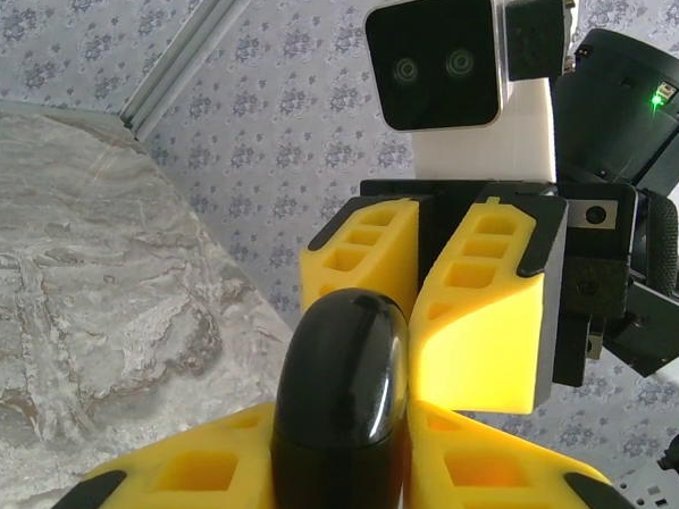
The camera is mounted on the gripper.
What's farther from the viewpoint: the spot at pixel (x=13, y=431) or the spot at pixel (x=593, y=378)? spot at pixel (x=593, y=378)
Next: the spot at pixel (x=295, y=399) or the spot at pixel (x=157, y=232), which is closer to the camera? spot at pixel (x=295, y=399)
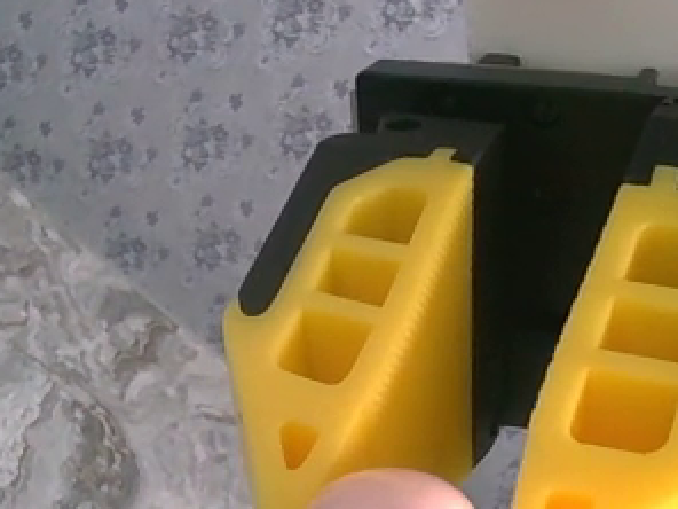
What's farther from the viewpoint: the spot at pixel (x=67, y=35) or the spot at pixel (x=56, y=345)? spot at pixel (x=67, y=35)
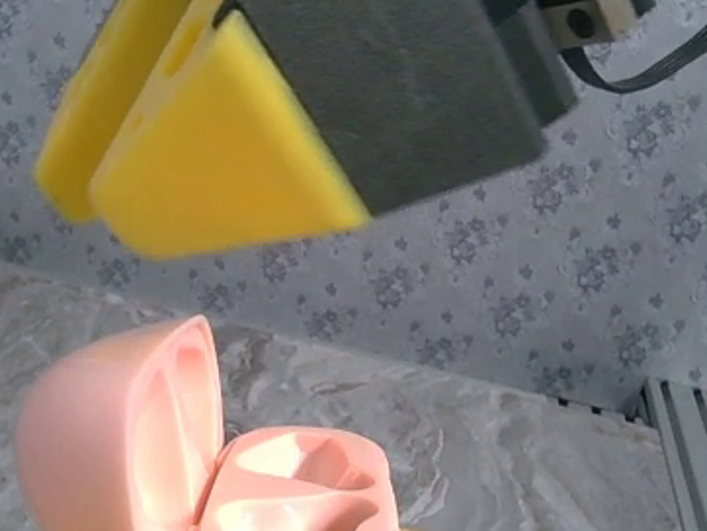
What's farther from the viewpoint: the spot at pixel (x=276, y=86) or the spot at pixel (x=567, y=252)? spot at pixel (x=567, y=252)
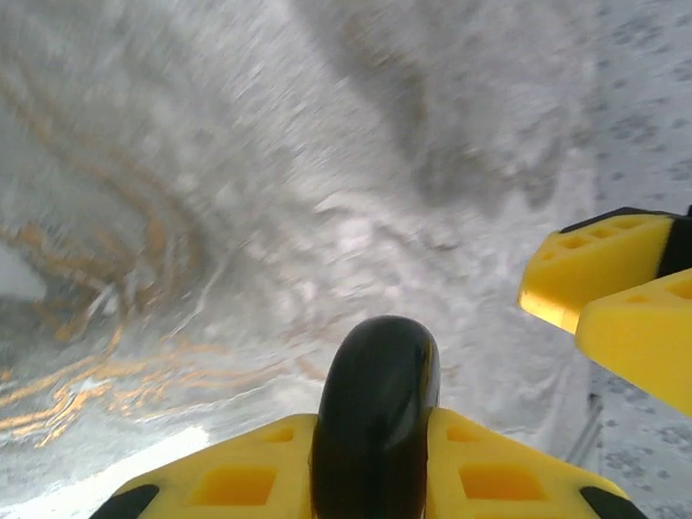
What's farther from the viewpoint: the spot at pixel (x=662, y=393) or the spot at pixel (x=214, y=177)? spot at pixel (x=214, y=177)
